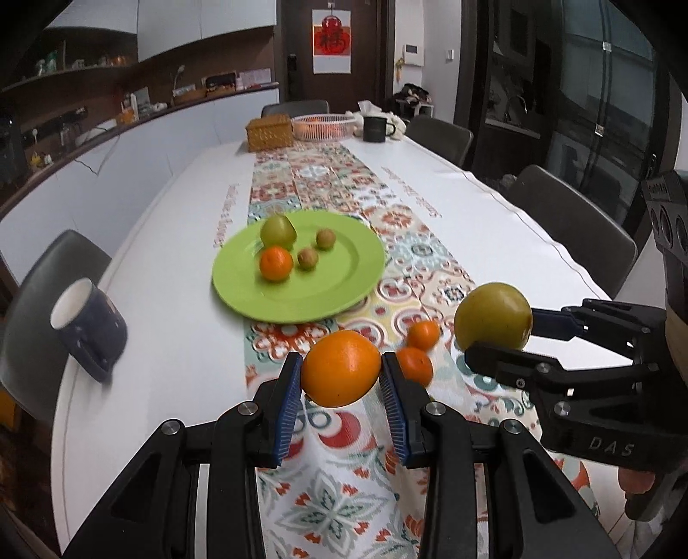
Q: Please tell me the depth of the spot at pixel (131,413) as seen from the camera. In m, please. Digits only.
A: 0.185
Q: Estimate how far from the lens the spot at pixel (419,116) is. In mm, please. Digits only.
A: 857
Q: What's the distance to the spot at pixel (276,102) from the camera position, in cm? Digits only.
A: 146.2
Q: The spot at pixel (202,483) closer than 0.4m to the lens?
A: Yes
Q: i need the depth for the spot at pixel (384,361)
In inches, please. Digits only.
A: 4.3
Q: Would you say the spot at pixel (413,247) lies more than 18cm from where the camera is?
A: Yes
